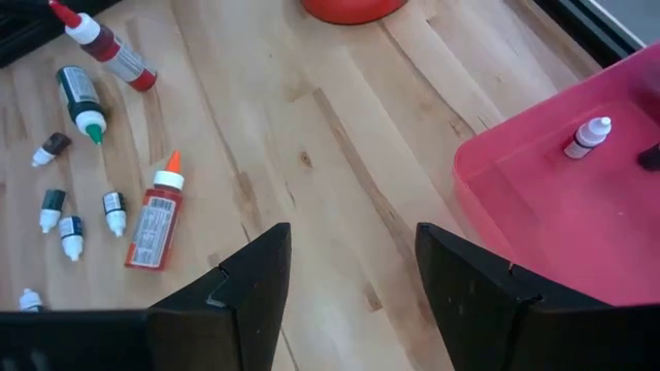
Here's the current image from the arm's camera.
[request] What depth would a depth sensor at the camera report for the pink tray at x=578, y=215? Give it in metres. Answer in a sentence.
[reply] The pink tray at x=578, y=215 sits about 0.265 m away.
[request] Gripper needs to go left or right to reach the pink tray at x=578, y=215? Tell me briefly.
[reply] Right, judging by the image.
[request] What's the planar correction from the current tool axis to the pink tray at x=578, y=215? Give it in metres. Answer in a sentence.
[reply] It's 0.188 m right and 0.061 m down in the gripper's frame.
